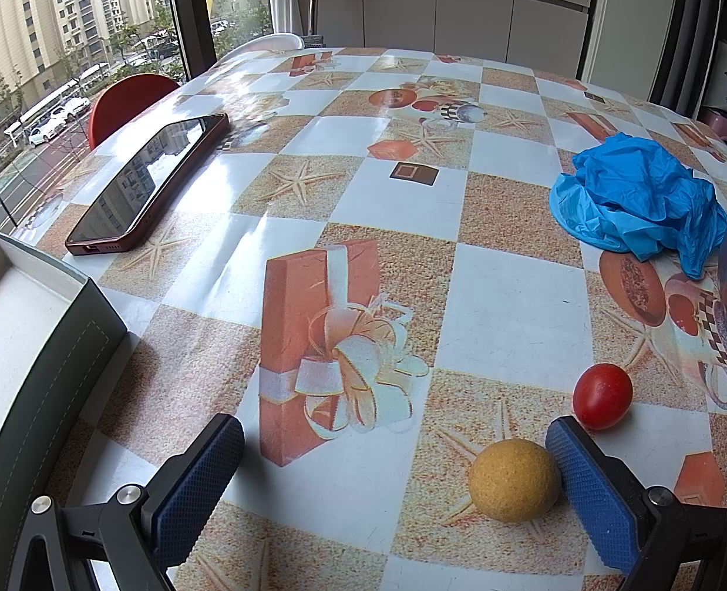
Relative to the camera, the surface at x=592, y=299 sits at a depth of 13.9 cm.
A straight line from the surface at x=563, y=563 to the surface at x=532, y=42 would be 153.0 cm long.
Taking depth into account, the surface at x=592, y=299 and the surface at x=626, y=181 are 7.7 cm apart.
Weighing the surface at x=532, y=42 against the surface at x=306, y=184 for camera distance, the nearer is the surface at x=306, y=184.
